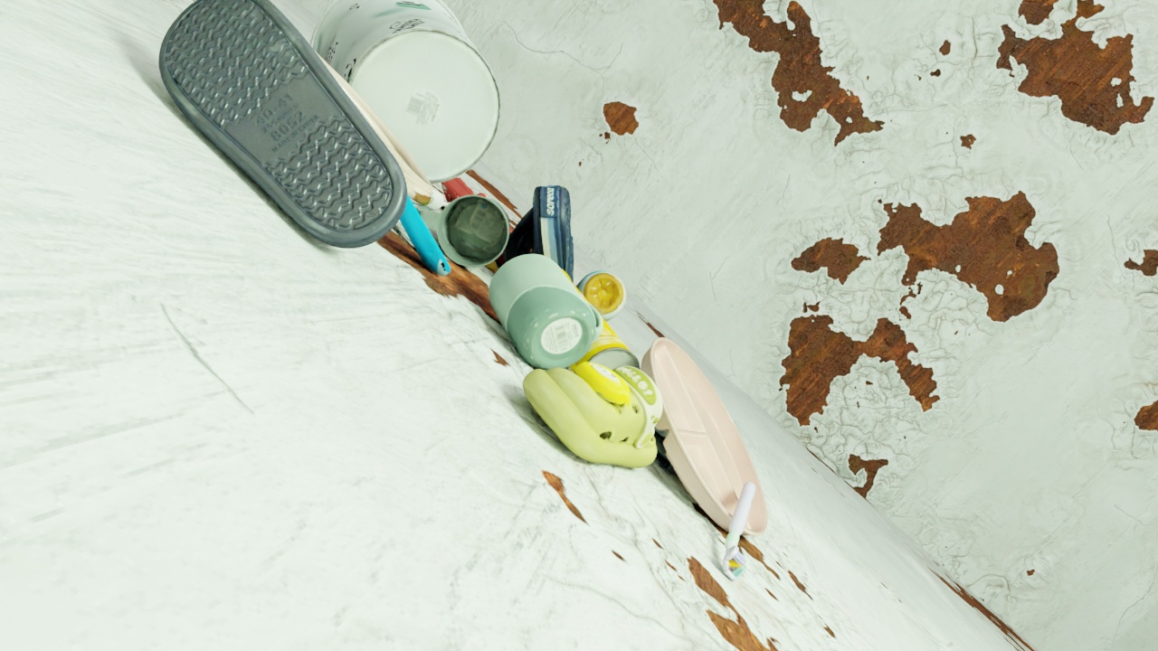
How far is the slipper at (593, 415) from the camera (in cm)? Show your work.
Edge pixels: (527, 399), (662, 399)
Real size across the view ≈ 11.5 cm
Apparent size = 662 − 527 = 135 px
Focal length ≈ 830 px
Distance = focal length × real size ÷ apparent size = 830 × 11.5 ÷ 135 = 70.7 cm
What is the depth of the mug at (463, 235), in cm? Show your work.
Edge pixels: (424, 222), (509, 222)
Real size across the view ≈ 10.3 cm
Apparent size = 509 − 424 = 85 px
Distance = focal length × real size ÷ apparent size = 830 × 10.3 ÷ 85 = 100.6 cm
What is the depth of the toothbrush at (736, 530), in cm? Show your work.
Edge pixels: (747, 482), (733, 580)
Real size across the view ≈ 9.1 cm
Apparent size = √((747 − 733)² + (580 − 482)²) = 99 px
Distance = focal length × real size ÷ apparent size = 830 × 9.1 ÷ 99 = 76.3 cm
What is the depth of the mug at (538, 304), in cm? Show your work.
Edge pixels: (501, 265), (579, 360)
Real size across the view ≈ 12.4 cm
Apparent size = √((579 − 501)² + (360 − 265)²) = 123 px
Distance = focal length × real size ÷ apparent size = 830 × 12.4 ÷ 123 = 83.7 cm
